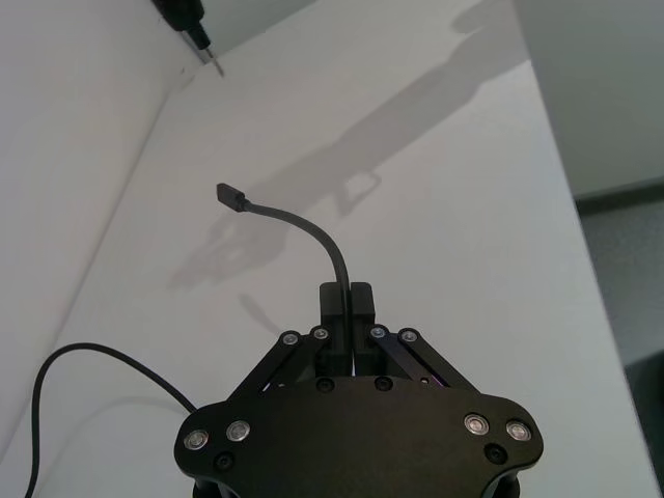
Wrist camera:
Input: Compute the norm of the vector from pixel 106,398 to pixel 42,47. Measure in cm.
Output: 54.2 cm
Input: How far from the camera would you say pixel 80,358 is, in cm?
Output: 44.0 cm
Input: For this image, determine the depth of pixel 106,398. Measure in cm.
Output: 38.4 cm
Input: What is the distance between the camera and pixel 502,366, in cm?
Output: 21.3 cm
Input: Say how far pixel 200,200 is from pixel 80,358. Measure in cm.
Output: 23.5 cm
